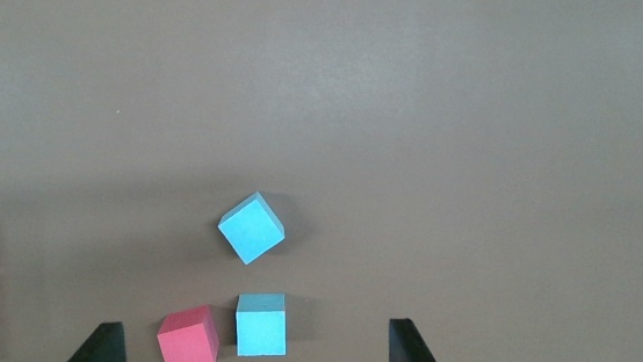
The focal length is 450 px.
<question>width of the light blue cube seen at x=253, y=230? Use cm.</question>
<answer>6.4 centimetres</answer>
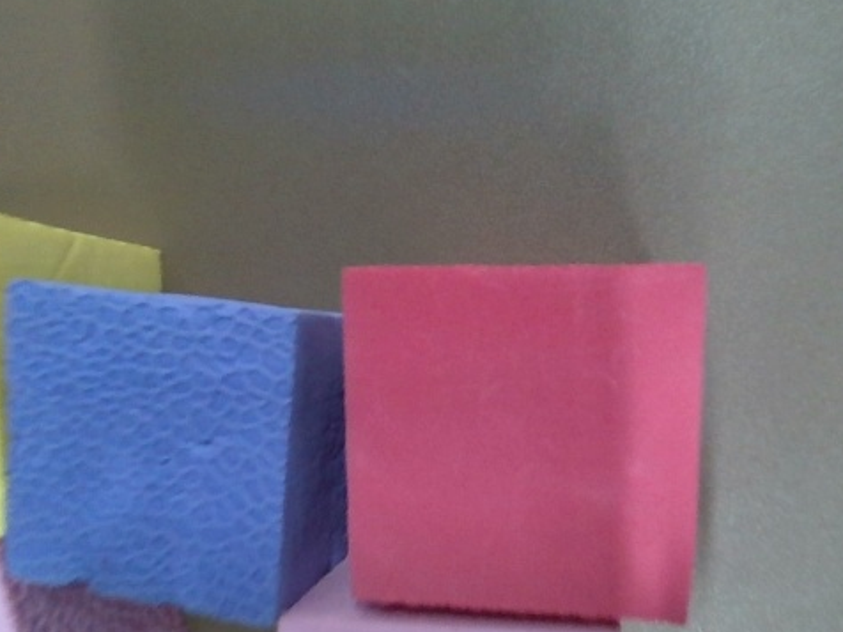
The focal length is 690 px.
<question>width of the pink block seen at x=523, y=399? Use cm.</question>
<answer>5.7 centimetres</answer>
